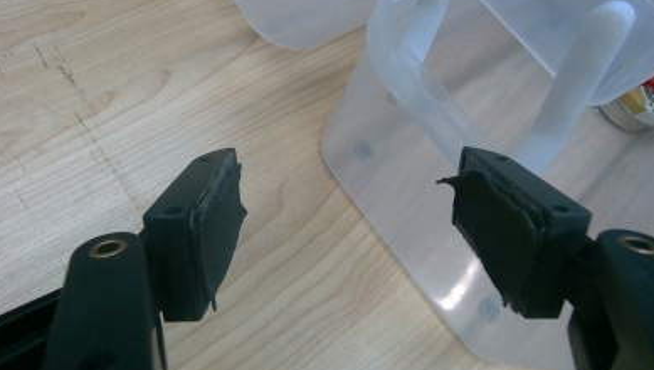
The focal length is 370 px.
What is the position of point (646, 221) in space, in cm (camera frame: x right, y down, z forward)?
(24.3, 2.8, 27.9)

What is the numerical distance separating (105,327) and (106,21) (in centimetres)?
23.0

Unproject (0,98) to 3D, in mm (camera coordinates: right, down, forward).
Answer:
(-170, -45, 187)

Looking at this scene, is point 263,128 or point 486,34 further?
point 486,34

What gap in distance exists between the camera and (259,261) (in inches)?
7.53

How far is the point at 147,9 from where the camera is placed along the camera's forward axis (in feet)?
0.75

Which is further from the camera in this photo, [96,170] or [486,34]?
[486,34]

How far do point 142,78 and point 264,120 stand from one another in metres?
0.07

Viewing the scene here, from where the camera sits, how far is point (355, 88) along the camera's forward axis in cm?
18.9

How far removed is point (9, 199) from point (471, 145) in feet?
0.68

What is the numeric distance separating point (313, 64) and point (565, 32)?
0.552ft

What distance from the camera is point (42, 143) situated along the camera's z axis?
18.4 centimetres

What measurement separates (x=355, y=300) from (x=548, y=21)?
0.15 metres

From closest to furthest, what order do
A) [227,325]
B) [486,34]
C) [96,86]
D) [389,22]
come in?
1. [389,22]
2. [227,325]
3. [96,86]
4. [486,34]

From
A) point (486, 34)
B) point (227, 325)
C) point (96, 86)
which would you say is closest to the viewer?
point (227, 325)

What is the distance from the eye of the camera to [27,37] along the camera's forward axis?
20.2 centimetres

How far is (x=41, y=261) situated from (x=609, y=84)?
0.23 metres

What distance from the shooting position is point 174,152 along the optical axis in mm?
201

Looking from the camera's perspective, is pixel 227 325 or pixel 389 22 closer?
pixel 389 22

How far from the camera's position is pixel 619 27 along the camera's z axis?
89 millimetres

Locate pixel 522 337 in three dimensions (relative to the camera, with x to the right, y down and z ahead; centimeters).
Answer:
(11.5, 8.9, 21.5)

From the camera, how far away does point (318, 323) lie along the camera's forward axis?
0.19m

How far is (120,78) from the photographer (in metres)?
0.21
